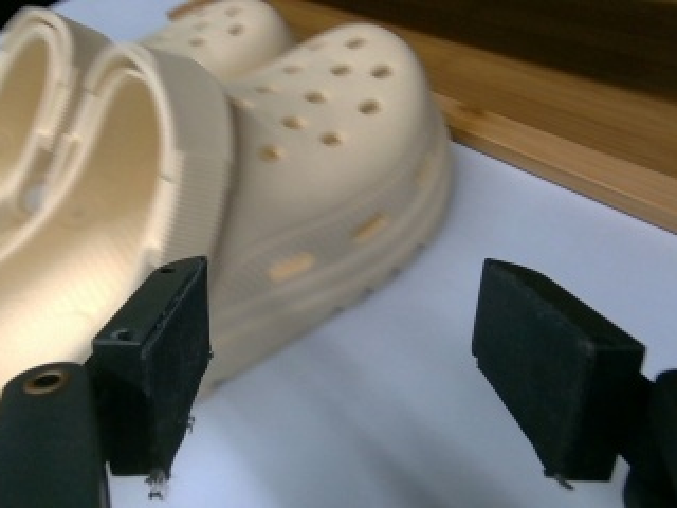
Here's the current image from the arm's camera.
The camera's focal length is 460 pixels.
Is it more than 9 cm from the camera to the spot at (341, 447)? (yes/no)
yes
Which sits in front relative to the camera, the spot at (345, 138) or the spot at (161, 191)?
the spot at (161, 191)
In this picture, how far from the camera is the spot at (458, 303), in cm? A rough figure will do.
approximately 20 cm
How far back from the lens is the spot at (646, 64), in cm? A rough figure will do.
approximately 26 cm
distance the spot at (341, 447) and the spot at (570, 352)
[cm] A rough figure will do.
approximately 12 cm
